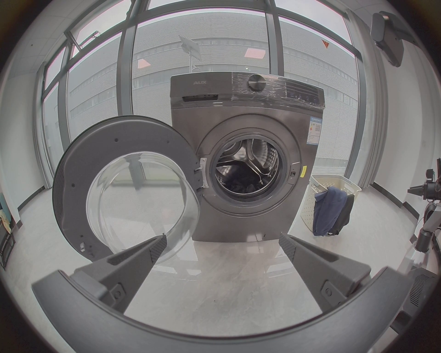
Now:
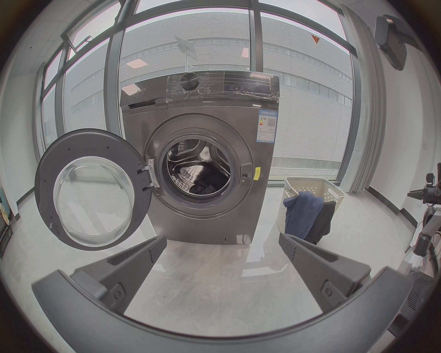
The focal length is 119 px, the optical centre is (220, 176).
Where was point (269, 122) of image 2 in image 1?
[316, 127]
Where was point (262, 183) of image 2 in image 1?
[306, 180]
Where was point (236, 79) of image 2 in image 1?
[295, 88]
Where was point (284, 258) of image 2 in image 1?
hidden
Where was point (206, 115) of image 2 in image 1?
[268, 117]
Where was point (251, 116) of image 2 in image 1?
[304, 121]
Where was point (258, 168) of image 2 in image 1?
[305, 167]
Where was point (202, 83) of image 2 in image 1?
[268, 86]
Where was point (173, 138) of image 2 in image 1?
[234, 136]
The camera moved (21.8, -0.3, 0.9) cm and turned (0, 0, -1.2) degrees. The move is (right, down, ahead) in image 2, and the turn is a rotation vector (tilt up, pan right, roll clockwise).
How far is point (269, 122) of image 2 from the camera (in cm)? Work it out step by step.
In image 1: (316, 127)
Lens distortion: too large to triangulate
Depth by eye ~ 36.3 cm
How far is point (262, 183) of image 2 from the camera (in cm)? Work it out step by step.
In image 1: (306, 180)
Lens distortion: too large to triangulate
Depth by eye ~ 46.2 cm
